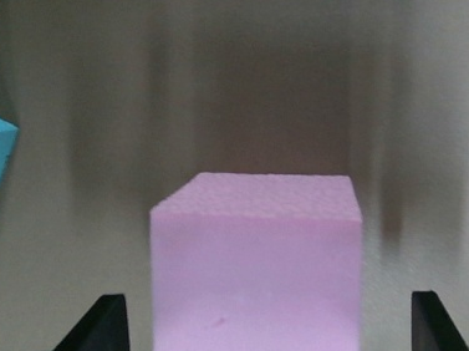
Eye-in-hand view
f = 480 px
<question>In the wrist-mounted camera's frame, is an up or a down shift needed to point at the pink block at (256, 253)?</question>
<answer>up</answer>
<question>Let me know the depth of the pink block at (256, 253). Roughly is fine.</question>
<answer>0.13 m</answer>
